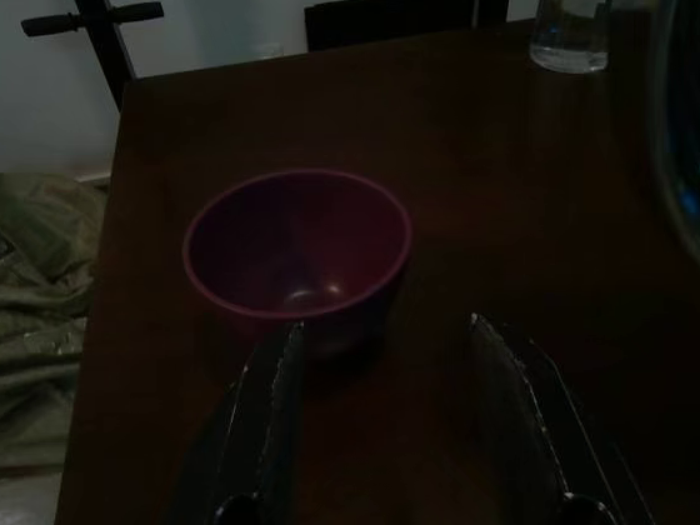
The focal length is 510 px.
How distant is the surface at (220,521) from the purple cup at pixel (299,256)?
[a] 21.0 cm
[b] 77.4 cm
[c] 32.5 cm
[d] 50.1 cm
Answer: a
How distant is the surface at (63,281) from the surface at (249,410)?
[a] 239.3 cm
[b] 81.7 cm
[c] 167.2 cm
[d] 116.9 cm
Answer: b
How distant is the surface at (263,489) from the surface at (24,459)?
[a] 37.1 cm
[b] 75.2 cm
Answer: b
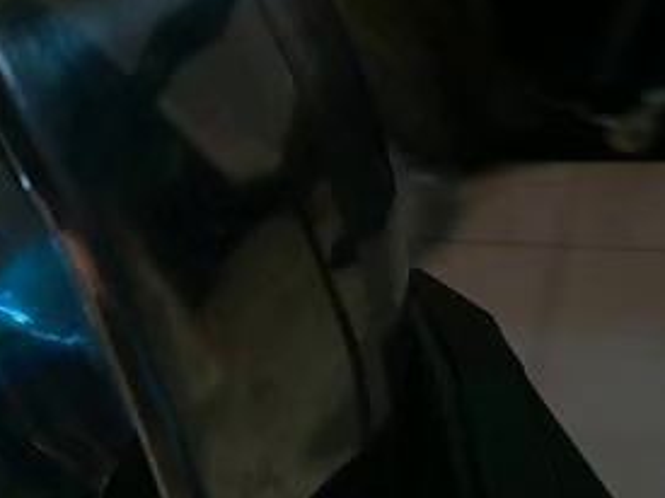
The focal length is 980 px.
How distant is the surface at (441,320) from the surface at (470,404)?
Answer: 1.0 cm
How distant is the surface at (598,496) from the surface at (206,482)?
[a] 3.0 cm
[b] 1.9 cm
[c] 0.8 cm
[d] 1.2 cm
Answer: a
How distant is the surface at (189,489) from the surface at (337,385)?
Answer: 1.5 cm
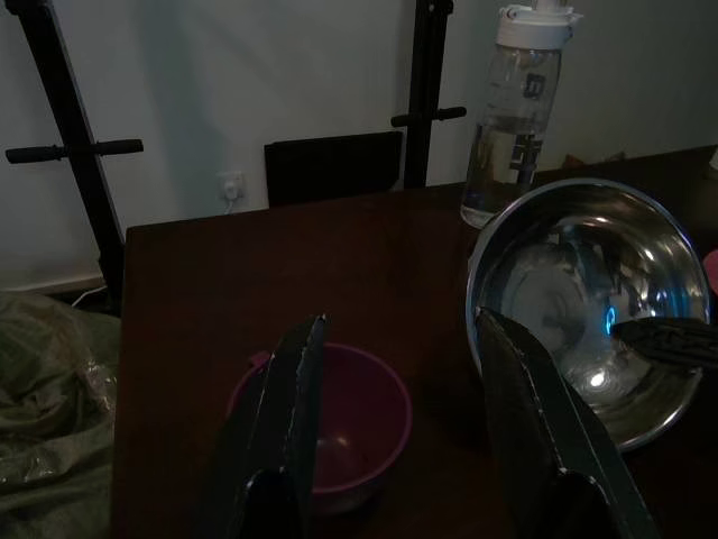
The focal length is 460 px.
How distant is the surface at (307,265) from the surface at (274,434)?
[a] 39.3 cm
[b] 24.1 cm
[c] 9.1 cm
[d] 14.8 cm
Answer: a
How distant is the surface at (92,423) from the surface at (256,339)?
[a] 197.3 cm
[b] 76.3 cm
[c] 47.5 cm
[d] 122.7 cm
Answer: c
How distant is the surface at (521,113) from the surface at (72,432)?
[a] 29.6 cm
[b] 114.8 cm
[c] 46.5 cm
[d] 73.1 cm
Answer: d
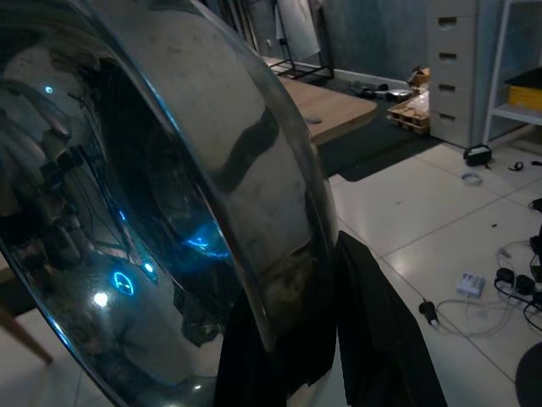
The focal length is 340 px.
How distant is the surface at (365,256) from the surface at (146,365)?
[a] 29.6 cm
[b] 13.8 cm
[c] 63.5 cm
Answer: b
How distant is the surface at (388,315) from the surface at (394,337)?
Answer: 0.4 cm
How distant is the surface at (63,70) from the surface at (85,176)?
[a] 0.6 cm
[b] 1.3 cm
[c] 5.7 cm
[d] 2.7 cm
Answer: c
